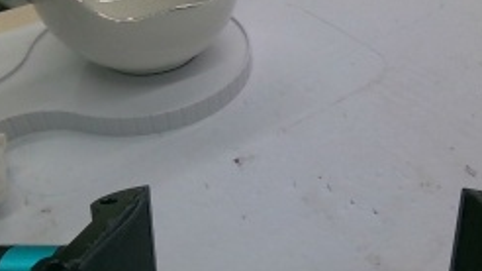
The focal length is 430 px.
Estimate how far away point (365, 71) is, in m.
0.333
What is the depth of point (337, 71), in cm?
33.2
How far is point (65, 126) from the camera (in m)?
0.279
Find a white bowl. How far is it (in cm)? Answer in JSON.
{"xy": [104, 18], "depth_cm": 23.8}
